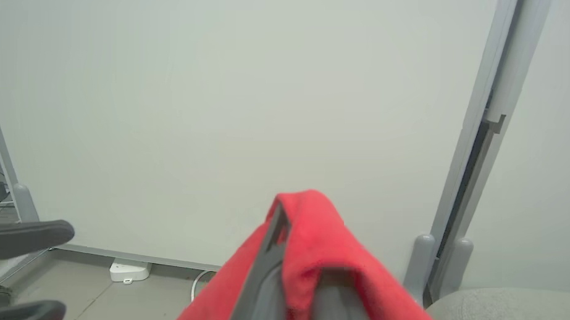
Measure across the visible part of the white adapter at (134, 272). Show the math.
Actual size ≈ 10.2 cm
Edges: (109, 269), (149, 275)
Apparent size = √((149 − 109)² + (275 − 269)²) = 40 px
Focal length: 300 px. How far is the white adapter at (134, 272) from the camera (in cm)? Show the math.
Distance = focal length × actual size ÷ apparent size = 300 × 10.2 ÷ 40 = 76.5 cm
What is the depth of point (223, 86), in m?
0.56
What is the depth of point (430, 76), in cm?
50.6
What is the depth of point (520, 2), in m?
0.45
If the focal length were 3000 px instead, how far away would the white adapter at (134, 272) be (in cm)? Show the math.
Distance = focal length × actual size ÷ apparent size = 3000 × 10.2 ÷ 40 = 765.0 cm
